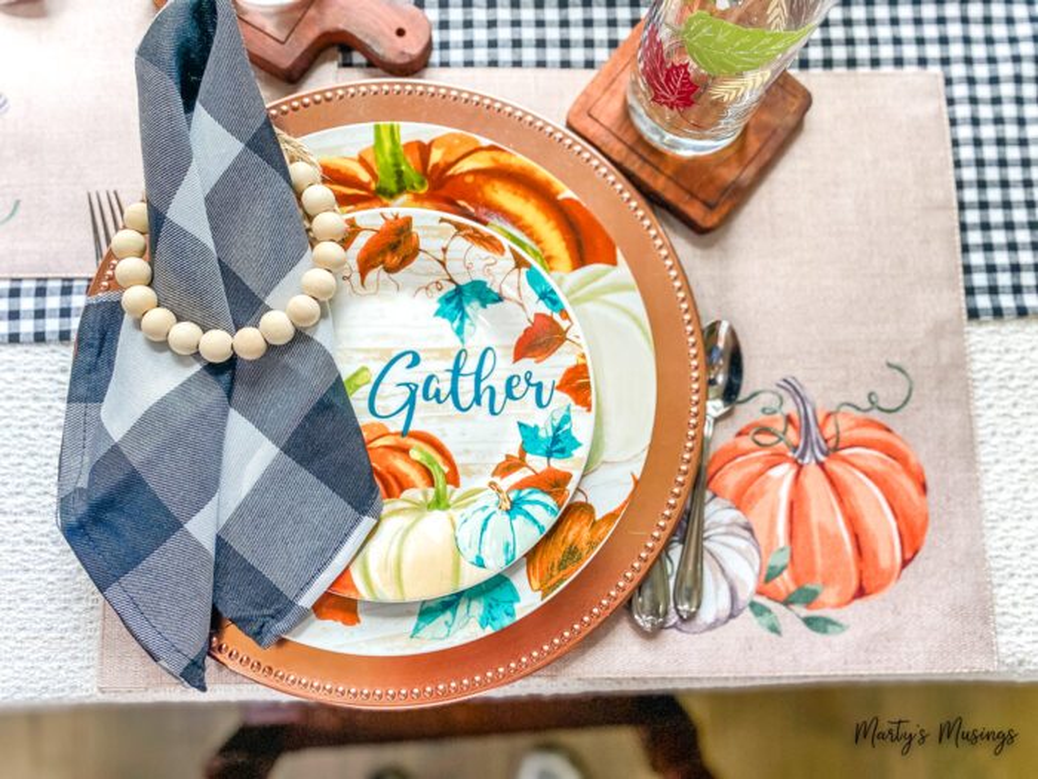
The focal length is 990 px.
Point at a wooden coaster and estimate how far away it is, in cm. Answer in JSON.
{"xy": [685, 174], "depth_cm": 56.1}
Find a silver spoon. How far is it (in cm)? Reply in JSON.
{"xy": [657, 574], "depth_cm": 53.6}
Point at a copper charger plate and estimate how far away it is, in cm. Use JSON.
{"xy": [656, 472], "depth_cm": 51.3}
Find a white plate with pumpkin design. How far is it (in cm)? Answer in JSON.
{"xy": [457, 398], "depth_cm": 51.1}
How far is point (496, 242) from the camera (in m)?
0.502
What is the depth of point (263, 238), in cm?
49.5
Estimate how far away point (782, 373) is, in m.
0.571
